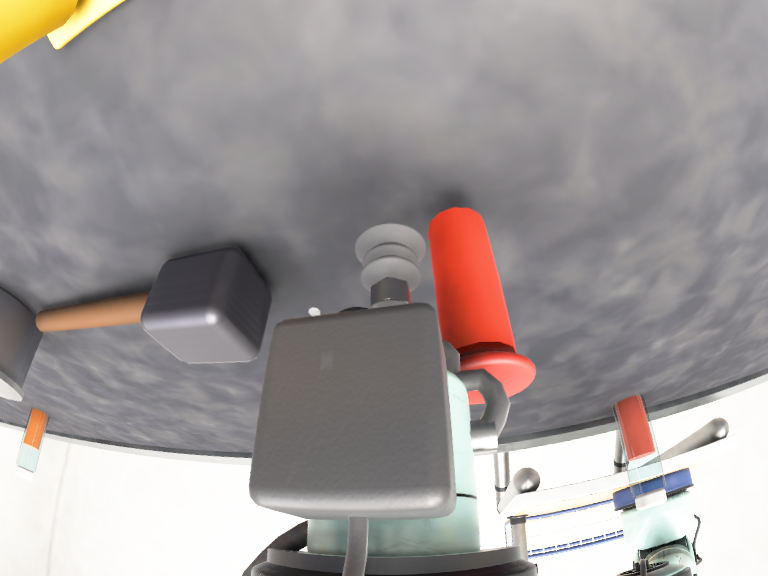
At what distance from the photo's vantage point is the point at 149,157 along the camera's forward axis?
0.15 m

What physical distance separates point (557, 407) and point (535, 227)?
318mm

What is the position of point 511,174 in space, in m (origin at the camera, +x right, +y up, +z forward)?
(0.059, 0.053, 0.167)

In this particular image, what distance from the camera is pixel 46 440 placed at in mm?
3058

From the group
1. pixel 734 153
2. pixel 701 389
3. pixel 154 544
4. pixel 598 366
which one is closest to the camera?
pixel 734 153

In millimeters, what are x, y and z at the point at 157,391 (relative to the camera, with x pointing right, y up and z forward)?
(-261, -119, 379)

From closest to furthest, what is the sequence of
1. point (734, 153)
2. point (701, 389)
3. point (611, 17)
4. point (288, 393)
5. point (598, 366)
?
point (288, 393)
point (611, 17)
point (734, 153)
point (598, 366)
point (701, 389)

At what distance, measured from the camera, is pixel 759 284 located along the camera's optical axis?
0.772 ft

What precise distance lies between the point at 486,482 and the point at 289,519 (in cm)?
154.1

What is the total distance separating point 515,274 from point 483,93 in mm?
119

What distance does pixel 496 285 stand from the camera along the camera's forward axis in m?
0.14

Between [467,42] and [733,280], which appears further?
[733,280]

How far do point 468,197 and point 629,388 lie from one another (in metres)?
0.38

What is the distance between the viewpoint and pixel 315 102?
139 mm

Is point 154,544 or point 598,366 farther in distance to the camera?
point 154,544

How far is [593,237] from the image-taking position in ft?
0.65

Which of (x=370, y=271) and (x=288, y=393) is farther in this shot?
(x=370, y=271)

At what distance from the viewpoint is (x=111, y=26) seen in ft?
0.33

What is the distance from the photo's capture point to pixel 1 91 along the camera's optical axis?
10.5 cm

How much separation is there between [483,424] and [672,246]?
0.21 metres

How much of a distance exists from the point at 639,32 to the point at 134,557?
433.4 cm

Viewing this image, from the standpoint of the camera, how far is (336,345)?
0.213 ft

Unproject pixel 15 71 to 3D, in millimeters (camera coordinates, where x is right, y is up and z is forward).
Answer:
(-174, 103, 100)
